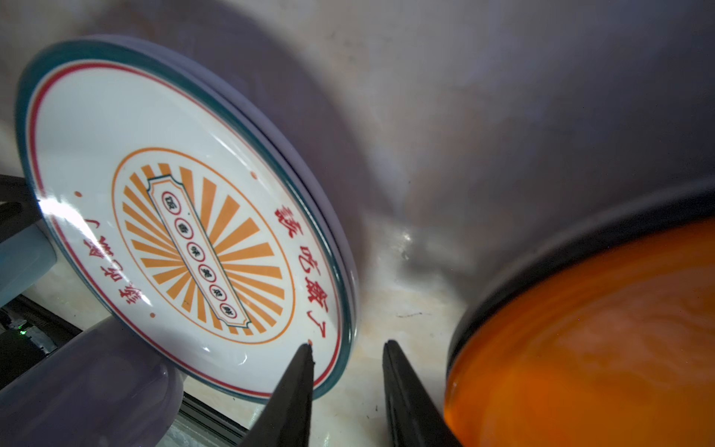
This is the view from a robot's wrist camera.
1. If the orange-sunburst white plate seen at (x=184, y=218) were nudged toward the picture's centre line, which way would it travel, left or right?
right
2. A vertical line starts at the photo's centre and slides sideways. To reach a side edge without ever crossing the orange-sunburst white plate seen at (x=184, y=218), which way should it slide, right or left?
right
